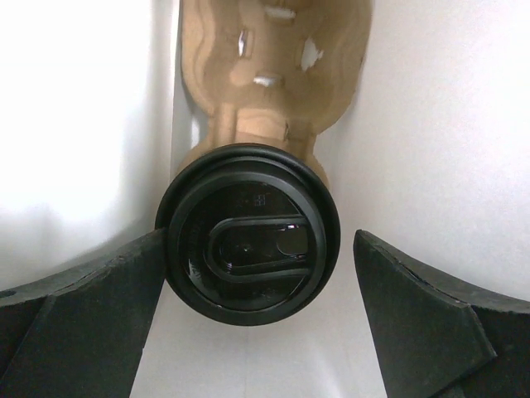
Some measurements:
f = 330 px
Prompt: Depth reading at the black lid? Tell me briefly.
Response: Looking through the camera, the black lid is about 13.3 cm away.

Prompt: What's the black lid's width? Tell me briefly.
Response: For the black lid, the width is 7.5 cm.

